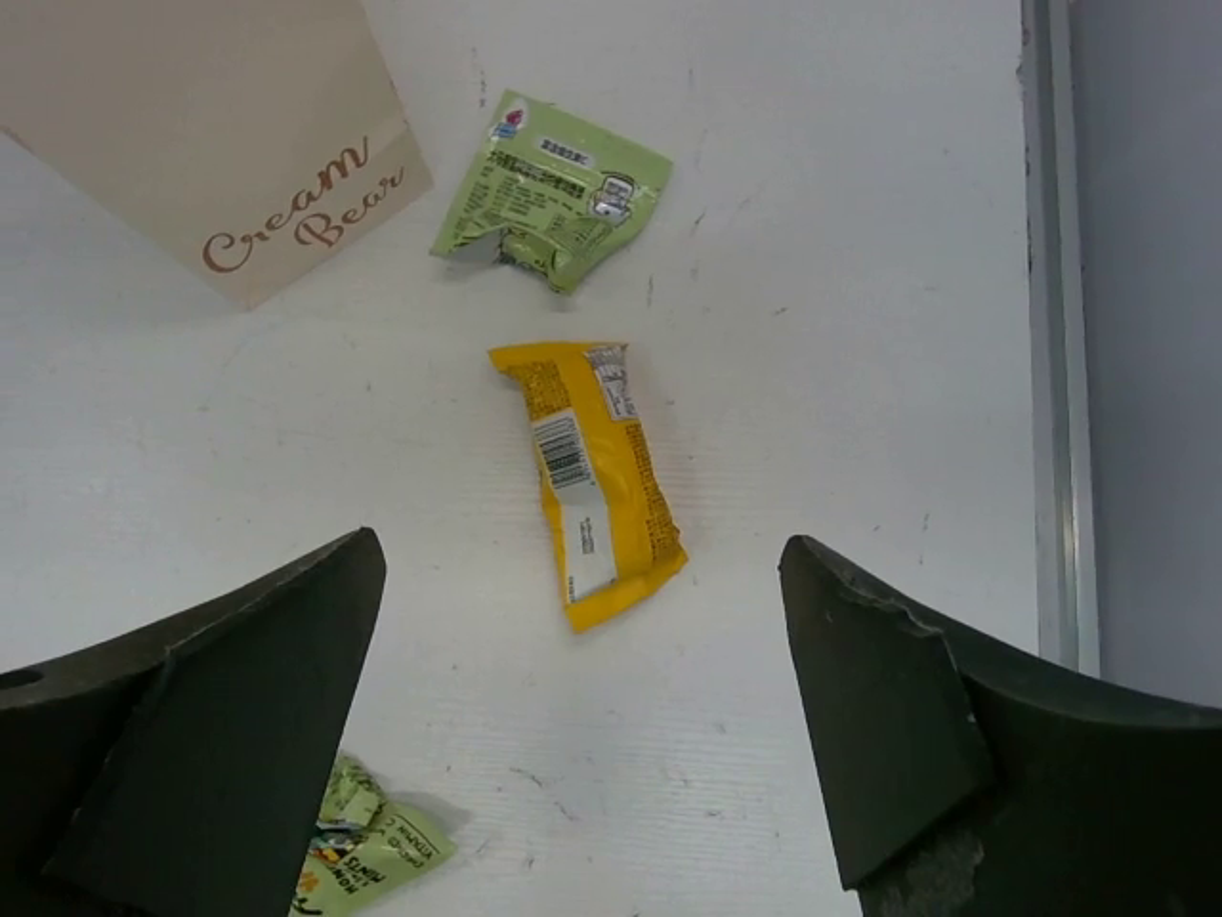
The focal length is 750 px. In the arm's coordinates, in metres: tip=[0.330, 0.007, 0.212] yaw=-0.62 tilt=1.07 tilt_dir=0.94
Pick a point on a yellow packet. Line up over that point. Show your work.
Yellow packet: pixel (617, 545)
Going straight down, the gripper lands at: (590, 582)
Gap right in the picture ≈ 0.012 m
Gap up in the picture ≈ 0.016 m
Picture right, in the arm's axes = (cos(yaw), sin(yaw)) = (cos(-0.62), sin(-0.62)) = (0.814, -0.581)
Picture up, in the arm's axes = (-sin(yaw), cos(yaw)) = (0.581, 0.814)
Move = gap right × picture right + gap up × picture up = 0.012 × (0.814, -0.581) + 0.016 × (0.581, 0.814) = (0.019, 0.006) m
Goal = tip + move = (0.330, 0.007) + (0.019, 0.006) = (0.349, 0.013) m
Length of the move = √(0.019² + 0.006²) = 0.01992 m
Lined up before moving (within 0.02 m)? 0.01992 < 0.02, so yes
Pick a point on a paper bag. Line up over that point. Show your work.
Paper bag: pixel (239, 128)
Going straight down, the gripper lands at: (590, 582)
Gap right in the picture ≈ -0.123 m
Gap up in the picture ≈ 0.152 m
Picture right, in the arm's axes = (cos(yaw), sin(yaw)) = (cos(-0.62), sin(-0.62)) = (0.814, -0.581)
Picture up, in the arm's axes = (-sin(yaw), cos(yaw)) = (0.581, 0.814)
Move = gap right × picture right + gap up × picture up = -0.123 × (0.814, -0.581) + 0.152 × (0.581, 0.814) = (-0.012, 0.195) m
Goal = tip + move = (0.330, 0.007) + (-0.012, 0.195) = (0.318, 0.202) m
Length of the move = √((-0.012)² + 0.195²) = 0.195 m
Lined up before moving (within 0.02 m)? 0.195 ≥ 0.02, so no
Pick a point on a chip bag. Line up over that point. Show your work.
Chip bag: pixel (558, 191)
Going straight down, the gripper lands at: (590, 582)
Gap right in the picture ≈ -0.018 m
Gap up in the picture ≈ 0.187 m
Picture right, in the arm's axes = (cos(yaw), sin(yaw)) = (cos(-0.62), sin(-0.62)) = (0.814, -0.581)
Picture up, in the arm's axes = (-sin(yaw), cos(yaw)) = (0.581, 0.814)
Move = gap right × picture right + gap up × picture up = -0.018 × (0.814, -0.581) + 0.187 × (0.581, 0.814) = (0.094, 0.163) m
Goal = tip + move = (0.330, 0.007) + (0.094, 0.163) = (0.424, 0.170) m
Length of the move = √(0.094² + 0.163²) = 0.188 m
Lined up before moving (within 0.02 m)? 0.188 ≥ 0.02, so no
